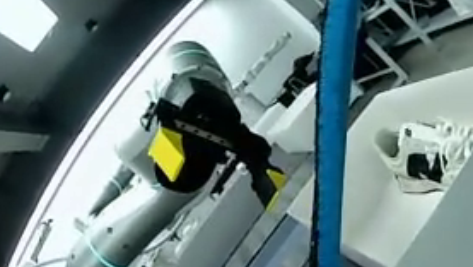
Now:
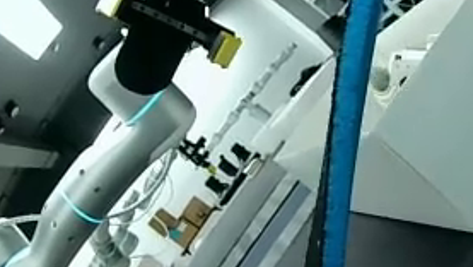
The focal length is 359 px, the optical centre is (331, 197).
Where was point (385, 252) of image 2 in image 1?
out of view
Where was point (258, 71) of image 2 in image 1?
[252, 59]
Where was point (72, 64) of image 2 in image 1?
[65, 49]
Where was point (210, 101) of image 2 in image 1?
hidden
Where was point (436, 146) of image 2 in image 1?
out of view
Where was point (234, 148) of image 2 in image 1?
hidden
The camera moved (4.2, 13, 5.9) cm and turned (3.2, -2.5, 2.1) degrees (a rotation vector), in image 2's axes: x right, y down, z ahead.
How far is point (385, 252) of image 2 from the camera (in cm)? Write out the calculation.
Match in image 1: out of view, so can't triangulate
Depth ≈ 42.4 cm
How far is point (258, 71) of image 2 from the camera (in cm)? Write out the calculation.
Match in image 1: (252, 59)
Lens distortion: too large to triangulate
Depth ≈ 443.4 cm
